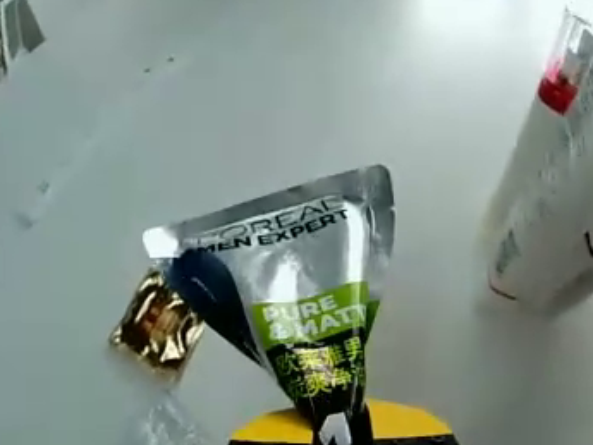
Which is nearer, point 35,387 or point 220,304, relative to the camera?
point 220,304

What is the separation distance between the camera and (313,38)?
1.337ft

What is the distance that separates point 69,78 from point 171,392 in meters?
0.539

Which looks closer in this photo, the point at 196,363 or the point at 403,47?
the point at 196,363

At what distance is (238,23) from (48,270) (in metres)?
0.405

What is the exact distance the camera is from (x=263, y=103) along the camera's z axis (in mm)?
342

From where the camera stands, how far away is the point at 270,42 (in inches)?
16.37

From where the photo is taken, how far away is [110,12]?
2.150ft

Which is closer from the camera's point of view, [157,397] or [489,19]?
[157,397]

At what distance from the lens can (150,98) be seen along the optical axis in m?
0.386

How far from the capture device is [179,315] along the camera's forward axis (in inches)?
9.08

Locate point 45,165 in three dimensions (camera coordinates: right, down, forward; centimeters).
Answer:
(-30.1, -7.0, 35.8)

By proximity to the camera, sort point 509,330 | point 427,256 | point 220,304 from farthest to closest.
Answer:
point 427,256 → point 509,330 → point 220,304

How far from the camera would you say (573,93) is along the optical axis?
114 mm

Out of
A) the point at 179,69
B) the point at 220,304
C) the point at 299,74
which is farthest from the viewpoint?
the point at 179,69

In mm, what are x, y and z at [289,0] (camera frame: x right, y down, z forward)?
(-16, -345, 494)

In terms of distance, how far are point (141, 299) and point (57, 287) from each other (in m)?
0.095

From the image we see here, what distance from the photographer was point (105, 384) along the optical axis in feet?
0.688

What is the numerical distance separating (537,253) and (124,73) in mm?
515

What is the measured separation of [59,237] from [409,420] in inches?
12.93

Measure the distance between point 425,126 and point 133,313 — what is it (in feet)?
0.914

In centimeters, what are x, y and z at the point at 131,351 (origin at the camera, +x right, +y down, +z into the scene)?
(-11.4, 8.6, 22.1)

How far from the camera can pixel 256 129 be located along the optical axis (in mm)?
322
